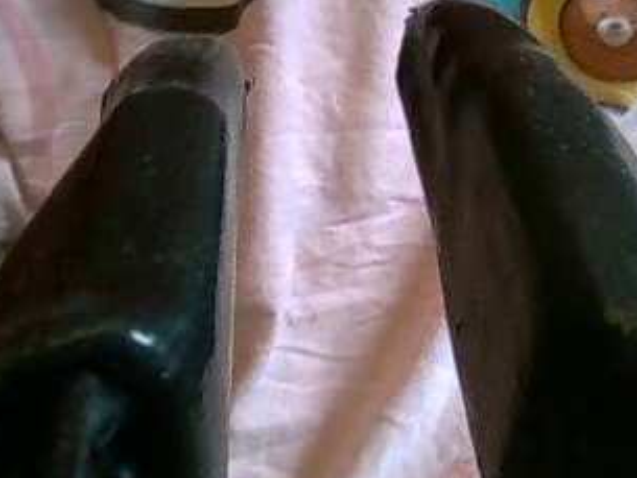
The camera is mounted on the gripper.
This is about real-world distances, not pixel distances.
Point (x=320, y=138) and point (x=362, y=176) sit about 0.021 m from each other.
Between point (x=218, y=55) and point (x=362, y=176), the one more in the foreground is point (x=218, y=55).
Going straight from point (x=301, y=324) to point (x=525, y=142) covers 0.225 m.
